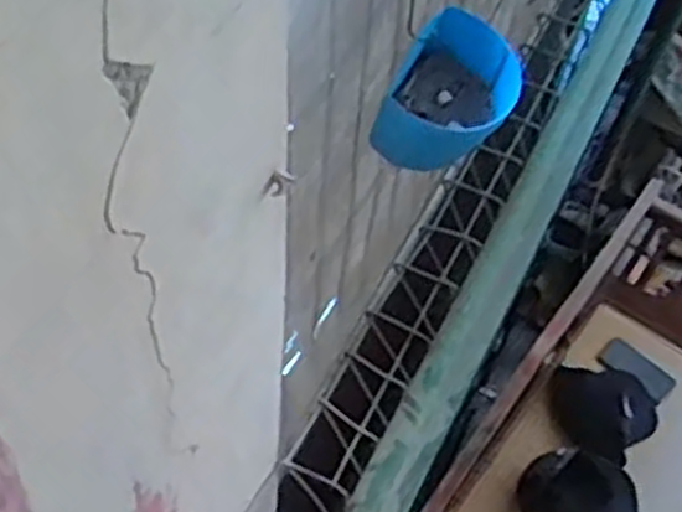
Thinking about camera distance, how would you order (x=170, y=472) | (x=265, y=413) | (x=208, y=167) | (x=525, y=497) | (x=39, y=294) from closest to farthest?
(x=39, y=294) → (x=208, y=167) → (x=170, y=472) → (x=265, y=413) → (x=525, y=497)

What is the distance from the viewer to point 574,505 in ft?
7.020

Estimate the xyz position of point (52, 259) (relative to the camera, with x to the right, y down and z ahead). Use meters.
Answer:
(-0.153, 0.002, 0.501)

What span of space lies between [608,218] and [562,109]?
1.101 m

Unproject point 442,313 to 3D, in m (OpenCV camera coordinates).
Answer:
(0.151, 0.086, 1.475)

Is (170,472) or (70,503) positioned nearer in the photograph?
(70,503)

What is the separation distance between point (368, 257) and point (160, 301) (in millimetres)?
885

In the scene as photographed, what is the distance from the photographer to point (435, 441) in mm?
1307

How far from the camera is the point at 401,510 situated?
1.243 m

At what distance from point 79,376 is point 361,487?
2.334ft

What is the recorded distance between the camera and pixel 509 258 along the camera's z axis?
1478 millimetres

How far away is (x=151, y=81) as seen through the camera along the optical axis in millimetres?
502

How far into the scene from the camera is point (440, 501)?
208.0 cm

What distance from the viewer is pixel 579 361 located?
2330 millimetres

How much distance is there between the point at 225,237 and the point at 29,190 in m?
0.264

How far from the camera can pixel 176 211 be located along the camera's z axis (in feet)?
1.961

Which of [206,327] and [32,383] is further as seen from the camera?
[206,327]

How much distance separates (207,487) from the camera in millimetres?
1026

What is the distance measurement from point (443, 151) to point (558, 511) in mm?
1253

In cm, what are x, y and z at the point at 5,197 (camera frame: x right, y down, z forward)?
(-15.6, -2.7, 43.8)

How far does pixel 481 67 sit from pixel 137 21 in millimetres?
761

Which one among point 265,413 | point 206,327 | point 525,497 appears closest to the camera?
point 206,327

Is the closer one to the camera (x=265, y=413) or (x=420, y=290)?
(x=265, y=413)
